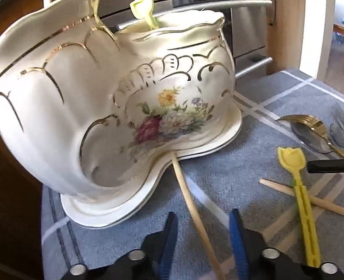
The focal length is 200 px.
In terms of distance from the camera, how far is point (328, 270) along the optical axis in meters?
0.046

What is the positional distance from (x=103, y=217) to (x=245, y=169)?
121mm

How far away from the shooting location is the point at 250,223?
0.410 ft

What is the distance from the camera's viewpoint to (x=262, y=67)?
2.048 ft

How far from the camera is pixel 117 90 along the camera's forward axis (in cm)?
9.5

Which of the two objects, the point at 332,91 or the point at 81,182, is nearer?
the point at 81,182

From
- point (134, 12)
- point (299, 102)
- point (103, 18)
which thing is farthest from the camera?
point (103, 18)

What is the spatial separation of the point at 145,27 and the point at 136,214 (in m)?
0.153

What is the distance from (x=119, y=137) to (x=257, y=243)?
8.7 cm

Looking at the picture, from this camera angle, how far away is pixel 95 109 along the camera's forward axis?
8.7 centimetres

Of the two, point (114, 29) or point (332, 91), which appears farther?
point (114, 29)

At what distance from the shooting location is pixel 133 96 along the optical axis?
105 millimetres

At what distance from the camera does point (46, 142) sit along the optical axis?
8.0 cm

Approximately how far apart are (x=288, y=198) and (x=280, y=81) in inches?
7.77

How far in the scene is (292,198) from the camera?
129 mm

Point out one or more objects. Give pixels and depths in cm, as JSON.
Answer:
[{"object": "wooden chopstick", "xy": [204, 239], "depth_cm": 12.1}, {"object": "white floral ceramic utensil holder", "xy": [114, 106], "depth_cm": 9.5}, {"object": "yellow utensil", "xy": [301, 200], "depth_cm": 12.0}]

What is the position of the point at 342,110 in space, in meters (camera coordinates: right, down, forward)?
(0.217, -0.049, 0.188)

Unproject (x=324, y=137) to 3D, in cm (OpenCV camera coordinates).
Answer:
(14.3, -0.8, 14.9)
